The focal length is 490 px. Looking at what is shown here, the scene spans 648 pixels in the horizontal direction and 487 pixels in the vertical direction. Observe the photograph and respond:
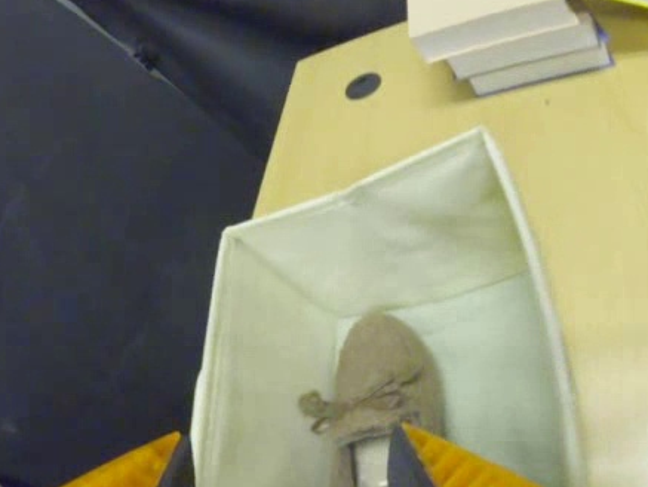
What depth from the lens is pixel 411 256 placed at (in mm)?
333

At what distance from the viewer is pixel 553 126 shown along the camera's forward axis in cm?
42.7

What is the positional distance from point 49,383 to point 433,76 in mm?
853

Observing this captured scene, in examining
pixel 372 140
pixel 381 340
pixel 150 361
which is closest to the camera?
pixel 381 340

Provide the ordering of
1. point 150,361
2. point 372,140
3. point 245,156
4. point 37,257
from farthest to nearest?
point 245,156 > point 150,361 > point 37,257 > point 372,140

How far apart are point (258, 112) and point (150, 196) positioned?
29.6cm

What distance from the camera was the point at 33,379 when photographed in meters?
0.730

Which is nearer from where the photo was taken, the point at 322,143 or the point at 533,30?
the point at 533,30

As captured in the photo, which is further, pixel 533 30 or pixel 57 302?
pixel 57 302

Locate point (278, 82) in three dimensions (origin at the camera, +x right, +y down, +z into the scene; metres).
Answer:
(-0.083, -0.353, 0.880)

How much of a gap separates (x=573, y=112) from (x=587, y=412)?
0.320 metres

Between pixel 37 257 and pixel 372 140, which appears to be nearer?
pixel 372 140

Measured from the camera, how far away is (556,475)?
26.5 cm

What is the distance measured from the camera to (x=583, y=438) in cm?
26.9

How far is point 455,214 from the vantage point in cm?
29.3

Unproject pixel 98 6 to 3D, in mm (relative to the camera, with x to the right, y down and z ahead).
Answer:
(-406, -511, 732)

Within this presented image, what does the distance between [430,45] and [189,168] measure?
0.645 meters

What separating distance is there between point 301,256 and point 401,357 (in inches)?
4.50

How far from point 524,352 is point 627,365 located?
3.19 inches

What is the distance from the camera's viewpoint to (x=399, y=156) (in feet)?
1.723

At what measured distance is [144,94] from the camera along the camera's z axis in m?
0.866

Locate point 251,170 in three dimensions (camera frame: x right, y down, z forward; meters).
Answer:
(-0.162, -0.191, 1.076)

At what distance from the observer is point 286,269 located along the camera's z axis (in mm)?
351
